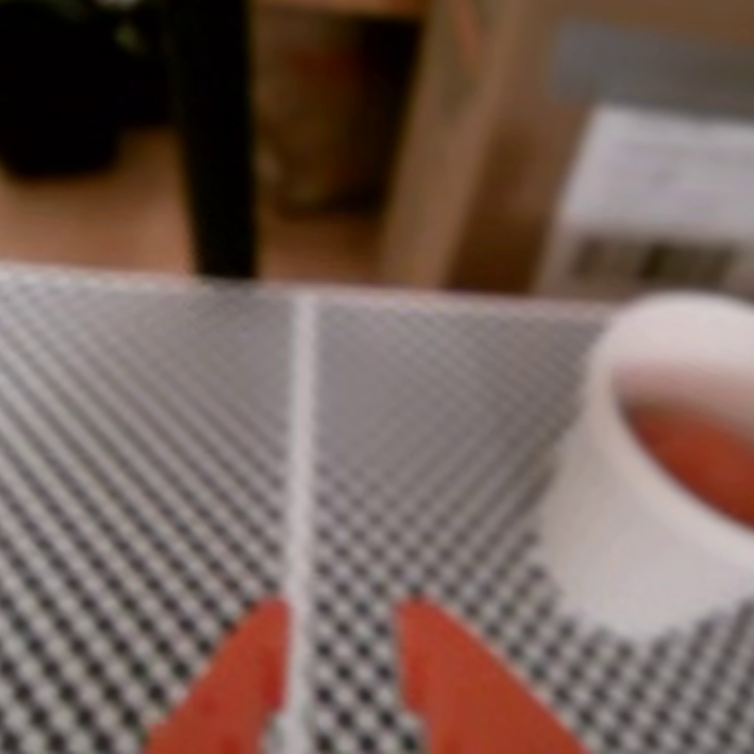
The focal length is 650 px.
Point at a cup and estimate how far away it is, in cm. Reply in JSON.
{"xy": [634, 540], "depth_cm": 19.7}
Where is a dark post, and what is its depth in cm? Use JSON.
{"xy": [198, 61], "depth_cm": 25.2}
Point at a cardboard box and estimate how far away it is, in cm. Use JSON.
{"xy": [709, 78], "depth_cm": 41.1}
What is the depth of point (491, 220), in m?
0.48
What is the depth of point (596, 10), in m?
0.38
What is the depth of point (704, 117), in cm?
43.1
